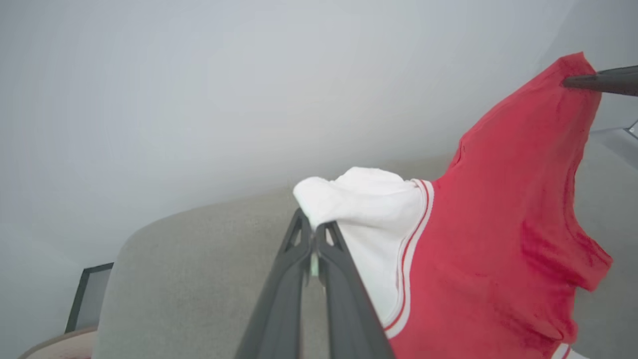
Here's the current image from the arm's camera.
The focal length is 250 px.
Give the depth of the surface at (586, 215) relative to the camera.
41 cm
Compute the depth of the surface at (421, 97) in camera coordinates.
54 cm
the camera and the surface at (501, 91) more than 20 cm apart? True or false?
true
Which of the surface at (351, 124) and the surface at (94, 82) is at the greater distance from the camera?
the surface at (351, 124)
